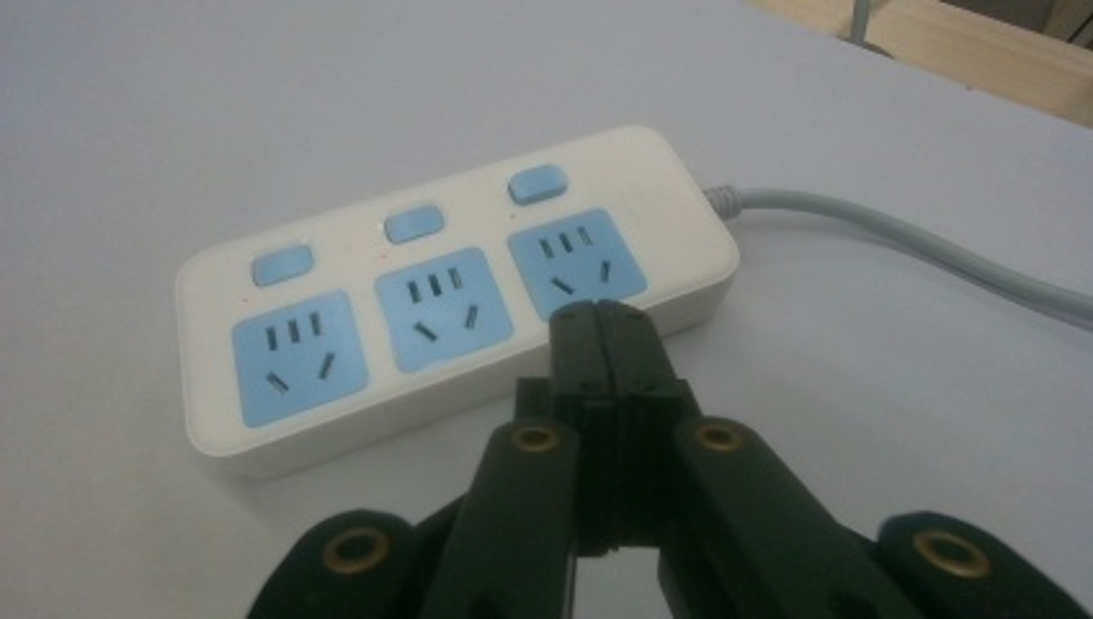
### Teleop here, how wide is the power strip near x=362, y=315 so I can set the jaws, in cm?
7.4 cm.

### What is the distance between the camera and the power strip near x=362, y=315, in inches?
6.5 in.

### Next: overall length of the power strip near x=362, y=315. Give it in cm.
16.6 cm.

